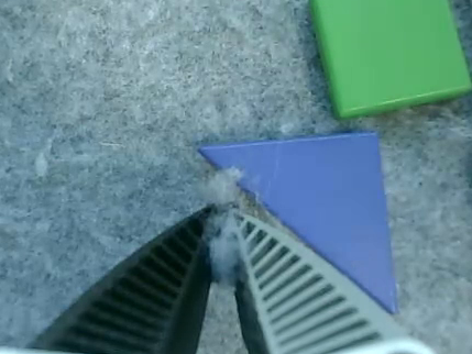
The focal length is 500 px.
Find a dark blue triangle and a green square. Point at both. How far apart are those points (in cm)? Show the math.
Dark blue triangle: at (319, 184), depth ≈ 12.7 cm
Green square: at (391, 50), depth ≈ 12.9 cm
Offset across the image ≈ 3.9 cm
Depth offset = 12.9 - 12.7 = 0.2 cm
Straight-line distance = √(offset across the image² + depth offset²) = √(3.9² + 0.2²) = 3.9 cm
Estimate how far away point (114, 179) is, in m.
0.141
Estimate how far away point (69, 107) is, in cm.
14.5
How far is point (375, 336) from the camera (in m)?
0.079
